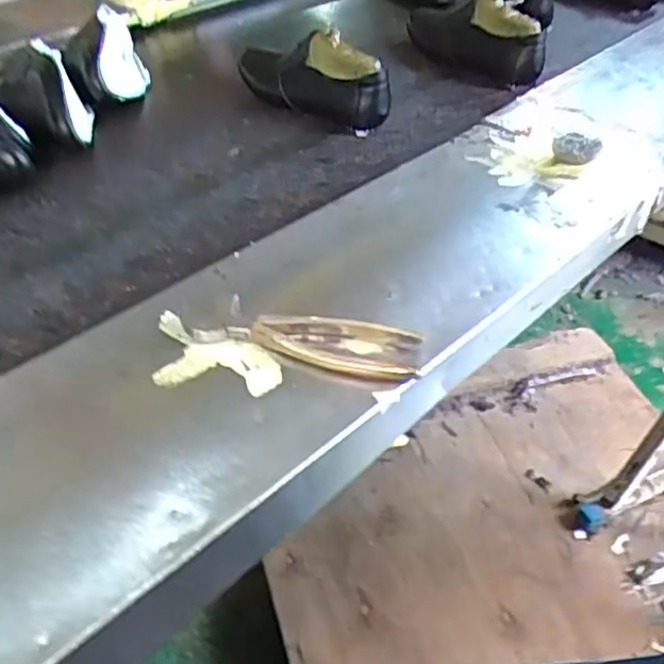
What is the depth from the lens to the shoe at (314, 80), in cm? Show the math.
Opposite edges: (241, 53), (391, 105)
Real size across the line of sight ≈ 20.2 cm
Size in the image = √((391 - 241)² + (105 - 53)²) = 159 px
Focal length ≈ 710 px
Distance from the camera = focal length · real size / size in the image = 710 · 20.2 / 159 = 90.2 cm
